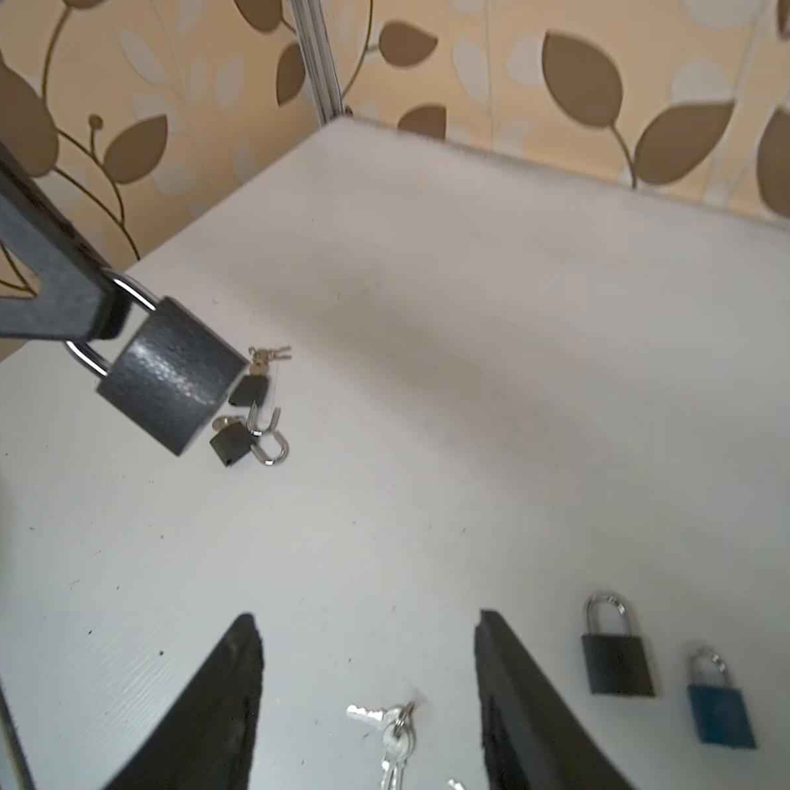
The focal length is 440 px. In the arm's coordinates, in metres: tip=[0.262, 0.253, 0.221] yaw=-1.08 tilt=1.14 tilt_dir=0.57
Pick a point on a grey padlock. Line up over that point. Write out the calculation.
Grey padlock: at (170, 376)
Where the gripper would land: (429, 711)
Gap right in the picture ~ -0.050 m
Gap up in the picture ~ 0.057 m
Picture right, in the arm's axes = (cos(yaw), sin(yaw)) = (cos(-1.08), sin(-1.08)) = (0.471, -0.882)
Picture up, in the arm's axes = (-sin(yaw), cos(yaw)) = (0.882, 0.471)
Move = gap right * picture right + gap up * picture up = -0.050 * (0.471, -0.882) + 0.057 * (0.882, 0.471) = (0.027, 0.071) m
Goal = tip + move = (0.262, 0.253) + (0.027, 0.071) = (0.289, 0.324) m
Distance to move = sqrt(0.027**2 + 0.071**2) = 0.076 m
Lined up to begin with (within 0.02 m)? 0.076 >= 0.02, so no
